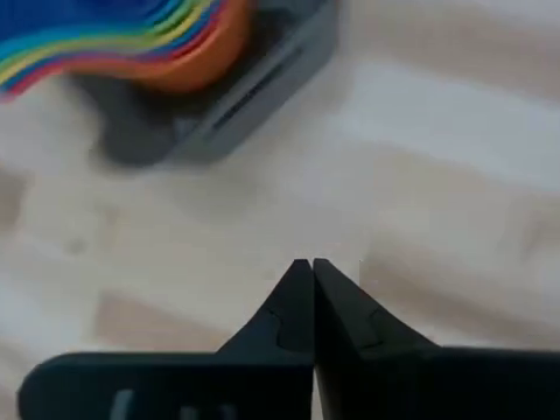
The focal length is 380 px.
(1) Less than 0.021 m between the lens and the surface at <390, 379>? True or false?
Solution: False
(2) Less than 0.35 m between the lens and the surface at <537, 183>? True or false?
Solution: True
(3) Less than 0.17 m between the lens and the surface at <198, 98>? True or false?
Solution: False
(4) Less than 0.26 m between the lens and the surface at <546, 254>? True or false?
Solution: True
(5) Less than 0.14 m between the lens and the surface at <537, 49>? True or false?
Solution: False
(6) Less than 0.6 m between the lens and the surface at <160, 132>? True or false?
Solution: True
